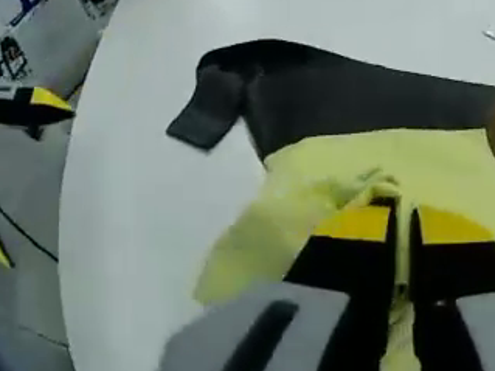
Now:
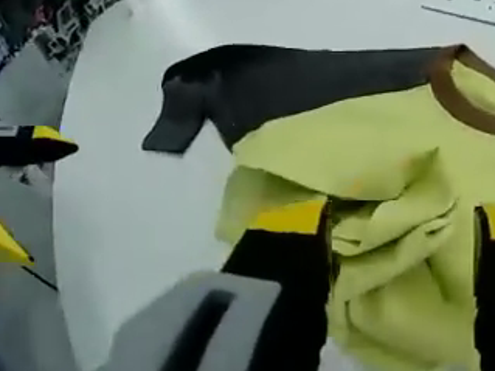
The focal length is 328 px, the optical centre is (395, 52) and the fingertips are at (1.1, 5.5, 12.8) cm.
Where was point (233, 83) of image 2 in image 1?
[275, 84]
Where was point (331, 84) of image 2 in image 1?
[383, 108]
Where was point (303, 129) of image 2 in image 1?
[345, 152]
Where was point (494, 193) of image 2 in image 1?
out of view
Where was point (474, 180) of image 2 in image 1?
out of view
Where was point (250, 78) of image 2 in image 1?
[294, 83]
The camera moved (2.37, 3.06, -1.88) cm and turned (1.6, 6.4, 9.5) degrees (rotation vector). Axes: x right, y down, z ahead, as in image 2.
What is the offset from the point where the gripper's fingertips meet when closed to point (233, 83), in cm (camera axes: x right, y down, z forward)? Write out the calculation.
Same point in image 1: (275, 84)
Lens distortion: large, but it mostly cancels out here
Corrected for the turn = (275, 84) rotated by (-1.6, -6.4, -9.5) degrees = (239, 119)
Shift in y = 119 − 83 = 36 px
Pixels from centre = 119 − 52 = 67 px
Depth = (focal length × move down − pixels from centre × move ahead) ÷ shift = (328 × 3.06 − 67 × (-1.88)) ÷ 36 = (1003.68 − (-125.96)) ÷ 36 = 1129.64 ÷ 36 = 31.4 cm
Right of the camera ≈ -17.0 cm
Down from the camera ≈ 3.2 cm
Offset = (right, down, depth) − fingertips = (-17.0, 3.2, 31.4) − (1.1, 5.5, 12.8) = (-18.1, -2.3, 18.6) cm
Is that point where the fingertips would close? no
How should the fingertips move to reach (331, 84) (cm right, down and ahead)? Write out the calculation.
Same point in image 1: (383, 108)
Lens distortion: small
Corrected for the turn = (383, 108) rotated by (-1.6, -6.4, -9.5) degrees = (356, 122)
Shift in y = 122 − 84 = 38 px
Pixels from centre = 122 − 52 = 70 px
Depth = (focal length × move down − pixels from centre × move ahead) ÷ shift = (328 × 3.06 − 70 × (-1.88)) ÷ 38 = (1003.68 − (-131.6)) ÷ 38 = 1135.28 ÷ 38 = 29.9 cm
Right of the camera = (x − centre x) × depth ÷ focal length = (331 − 395) × 29.9 ÷ 328 = -5.8 cm
Down from the camera = (y − centre y) × depth ÷ focal length = (84 − 52) × 29.9 ÷ 328 = 2.9 cm
Offset = (right, down, depth) − fingertips = (-5.8, 2.9, 29.9) − (1.1, 5.5, 12.8) = (-6.9, -2.6, 17.1) cm
Is that point where the fingertips would close? no
